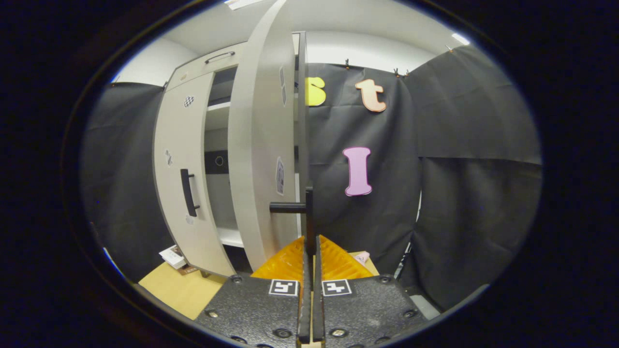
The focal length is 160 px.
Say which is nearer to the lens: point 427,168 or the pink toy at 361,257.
The pink toy at 361,257 is nearer the lens.

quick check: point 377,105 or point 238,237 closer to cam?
Should be point 238,237.

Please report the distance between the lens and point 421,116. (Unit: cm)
74.6 centimeters.

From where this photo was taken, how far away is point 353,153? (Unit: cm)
85.2 centimeters or so.

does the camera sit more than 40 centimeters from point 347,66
Yes

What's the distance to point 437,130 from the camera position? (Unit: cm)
Approximately 63.7 centimeters.

